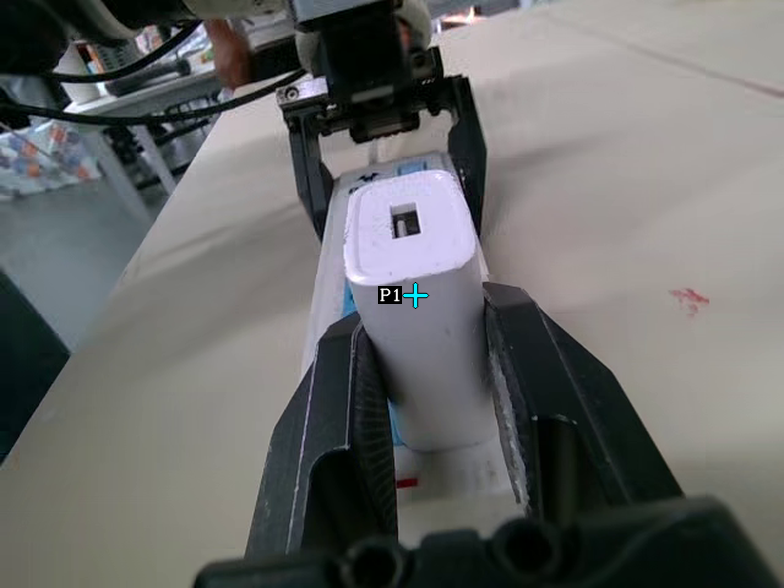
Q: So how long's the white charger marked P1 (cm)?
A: It's about 5.7 centimetres long.
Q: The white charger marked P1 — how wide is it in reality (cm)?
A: 2.1 centimetres, roughly.
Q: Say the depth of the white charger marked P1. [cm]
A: It's about 7.9 centimetres away.
